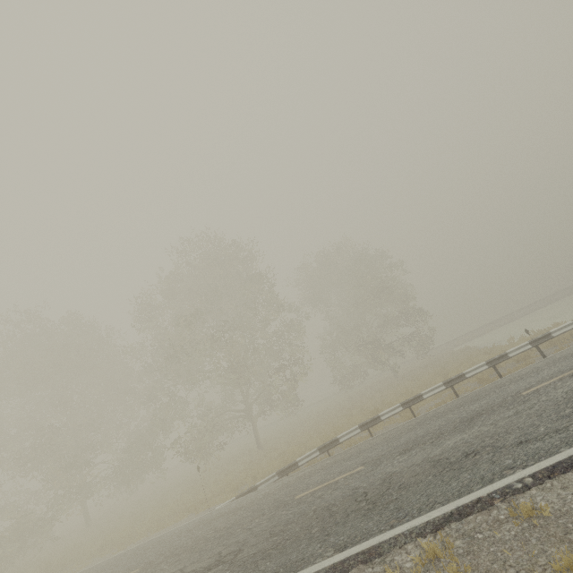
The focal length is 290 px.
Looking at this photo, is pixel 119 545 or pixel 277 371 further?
pixel 277 371

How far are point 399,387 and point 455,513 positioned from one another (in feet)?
57.2

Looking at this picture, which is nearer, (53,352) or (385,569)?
(385,569)

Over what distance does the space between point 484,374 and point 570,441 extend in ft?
33.4

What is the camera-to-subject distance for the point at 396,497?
6.07m

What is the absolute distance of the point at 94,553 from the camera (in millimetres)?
13992

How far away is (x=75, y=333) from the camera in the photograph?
944 inches

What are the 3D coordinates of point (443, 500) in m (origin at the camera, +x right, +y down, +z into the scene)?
(2.91, 3.95, 5.30)

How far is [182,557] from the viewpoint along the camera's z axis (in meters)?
8.02

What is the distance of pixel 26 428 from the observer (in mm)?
21297

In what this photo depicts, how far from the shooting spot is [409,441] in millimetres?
8867

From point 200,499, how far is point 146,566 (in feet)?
21.3

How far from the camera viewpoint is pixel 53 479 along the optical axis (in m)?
19.0

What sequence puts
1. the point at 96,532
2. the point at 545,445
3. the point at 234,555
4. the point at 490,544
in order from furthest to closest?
the point at 96,532 → the point at 234,555 → the point at 545,445 → the point at 490,544

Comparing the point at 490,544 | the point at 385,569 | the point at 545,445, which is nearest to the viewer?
the point at 490,544

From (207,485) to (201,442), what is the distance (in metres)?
3.10

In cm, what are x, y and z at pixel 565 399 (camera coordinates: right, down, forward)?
(670, 272, 689)

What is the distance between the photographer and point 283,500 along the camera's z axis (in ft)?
28.8

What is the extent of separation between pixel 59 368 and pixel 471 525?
26551 mm

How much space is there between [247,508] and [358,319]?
25731 mm

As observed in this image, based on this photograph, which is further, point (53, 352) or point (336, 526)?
point (53, 352)

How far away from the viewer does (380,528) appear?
5.31 m
